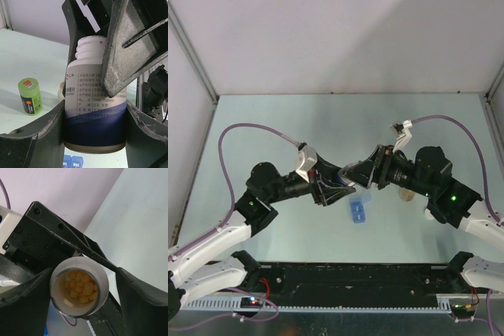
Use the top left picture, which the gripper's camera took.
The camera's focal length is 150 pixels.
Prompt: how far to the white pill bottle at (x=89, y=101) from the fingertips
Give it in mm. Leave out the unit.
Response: 47

